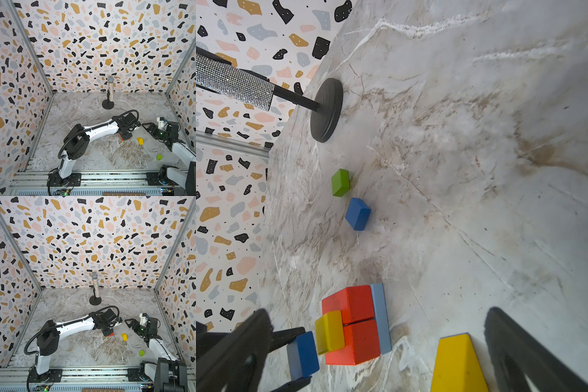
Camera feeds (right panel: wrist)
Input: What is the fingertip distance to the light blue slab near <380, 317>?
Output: 14.6 cm
